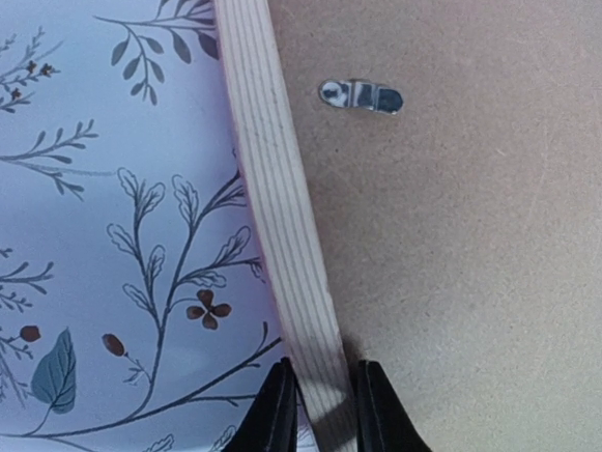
### Tell me the distance from the viewpoint to the small metal turn clip at column 339, row 93. (in inches)
Approx. 4.0 inches.

### The small metal turn clip at column 339, row 93 is the target. How far do I shift sideways and vertically to align? (in inches)
Right 0.1 inches; up 2.8 inches.

